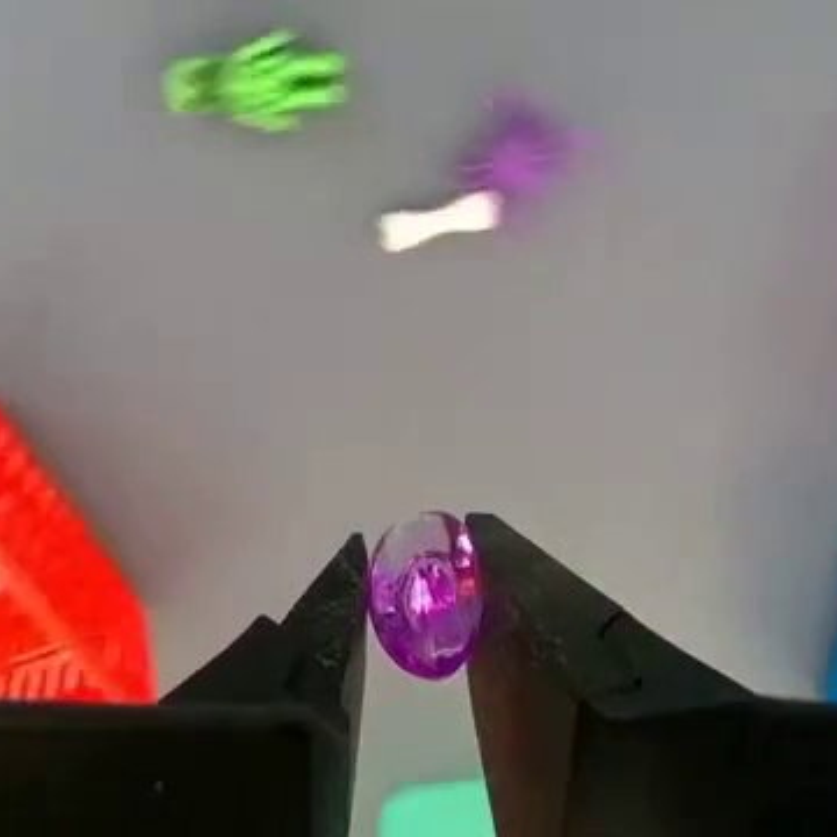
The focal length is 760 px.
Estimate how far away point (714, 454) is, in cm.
22.6
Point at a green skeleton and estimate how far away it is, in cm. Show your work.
Position in the image: (263, 82)
Edges: (179, 111), (344, 62)
Size in the image = sqrt((344 - 179)^2 + (111 - 62)^2) = 172 px
Real size: about 3.6 cm
Distance = focal length * real size / size in the image = 760 * 3.6 / 172 = 15.9 cm
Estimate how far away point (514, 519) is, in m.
0.235
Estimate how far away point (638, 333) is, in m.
0.203
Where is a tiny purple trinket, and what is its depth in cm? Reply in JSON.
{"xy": [424, 566], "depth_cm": 9.6}
